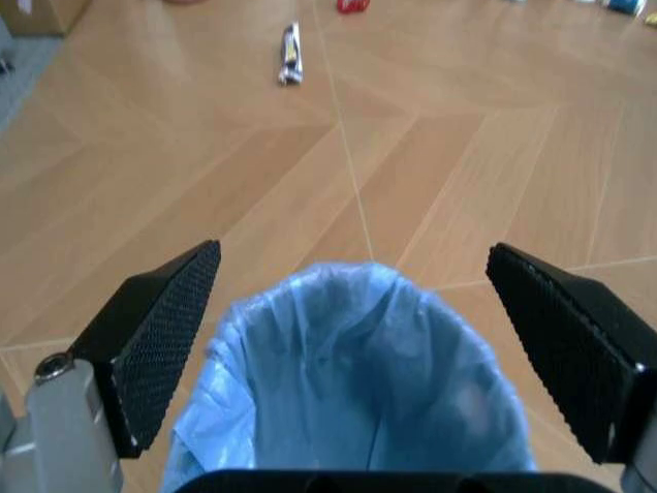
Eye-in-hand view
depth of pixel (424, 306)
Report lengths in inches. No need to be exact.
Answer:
Roughly 11 inches
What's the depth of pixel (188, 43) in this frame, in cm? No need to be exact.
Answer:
Roughly 102 centimetres
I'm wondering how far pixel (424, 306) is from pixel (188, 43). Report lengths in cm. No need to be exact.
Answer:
Roughly 103 centimetres
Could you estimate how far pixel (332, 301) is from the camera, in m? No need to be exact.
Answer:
Roughly 0.31 metres
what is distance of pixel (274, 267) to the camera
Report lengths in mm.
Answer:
Roughly 604 millimetres
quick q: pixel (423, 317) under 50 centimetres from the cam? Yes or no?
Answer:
Yes
